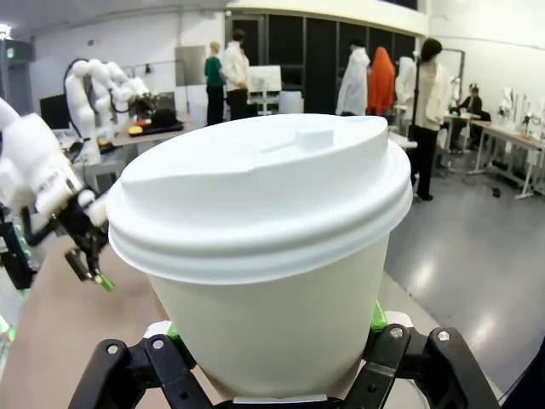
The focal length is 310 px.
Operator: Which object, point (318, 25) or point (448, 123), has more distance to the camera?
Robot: point (318, 25)
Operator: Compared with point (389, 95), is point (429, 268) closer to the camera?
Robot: yes
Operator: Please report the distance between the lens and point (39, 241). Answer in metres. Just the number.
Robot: 0.42
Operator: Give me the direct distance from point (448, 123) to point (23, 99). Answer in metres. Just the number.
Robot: 7.20
